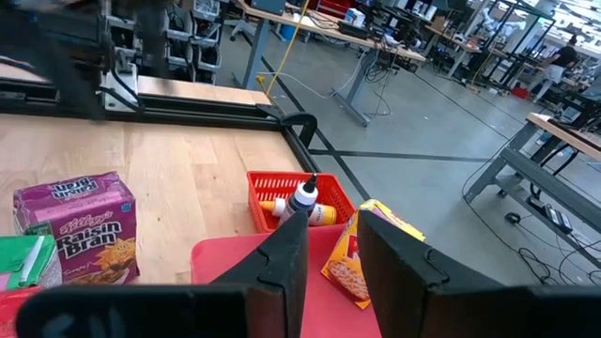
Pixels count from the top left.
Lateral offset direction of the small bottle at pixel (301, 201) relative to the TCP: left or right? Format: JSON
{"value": "left"}
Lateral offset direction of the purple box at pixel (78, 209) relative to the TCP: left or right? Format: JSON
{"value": "left"}
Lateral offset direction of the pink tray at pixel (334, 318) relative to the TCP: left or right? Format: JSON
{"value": "right"}
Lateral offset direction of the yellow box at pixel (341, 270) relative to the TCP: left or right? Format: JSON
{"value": "right"}
